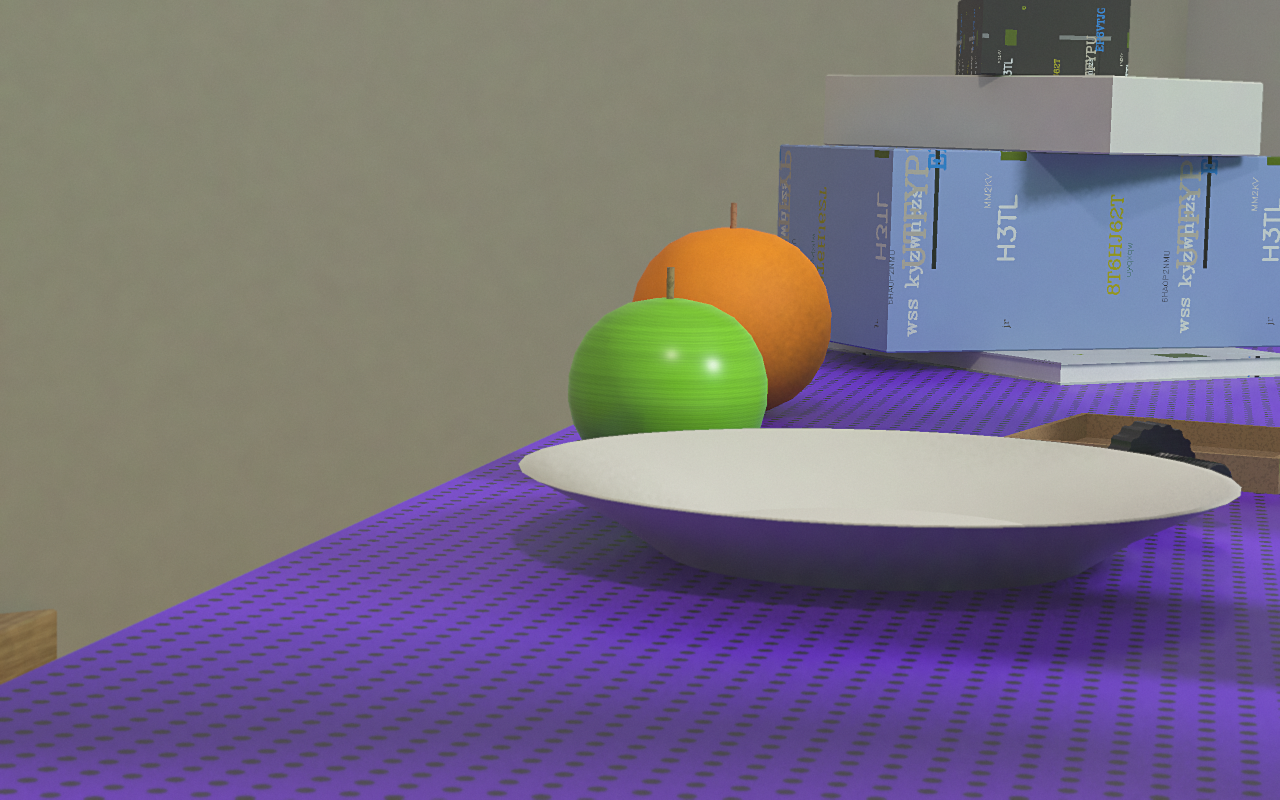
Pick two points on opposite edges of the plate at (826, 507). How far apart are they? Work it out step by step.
Real size ~ 15.5 cm
Edge pixels: (575, 500), (1188, 519)
Size in pixels = sqrt((1188 - 575)**2 + (519 - 500)**2) = 613 px
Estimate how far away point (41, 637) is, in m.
3.867
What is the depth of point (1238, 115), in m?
1.265
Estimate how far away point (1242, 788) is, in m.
0.465
